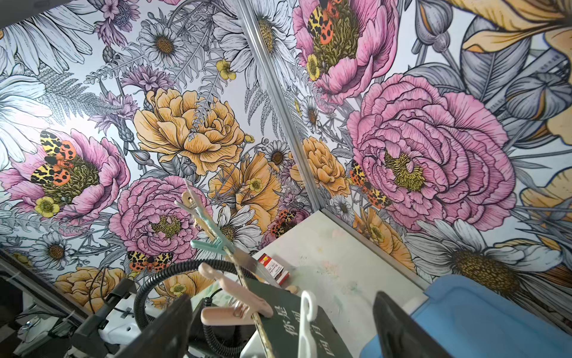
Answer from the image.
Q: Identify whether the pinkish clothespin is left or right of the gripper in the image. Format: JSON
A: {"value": "left"}
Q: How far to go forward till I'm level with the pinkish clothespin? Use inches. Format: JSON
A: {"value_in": 1.8}
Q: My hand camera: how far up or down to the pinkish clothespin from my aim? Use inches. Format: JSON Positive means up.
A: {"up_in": -2.7}
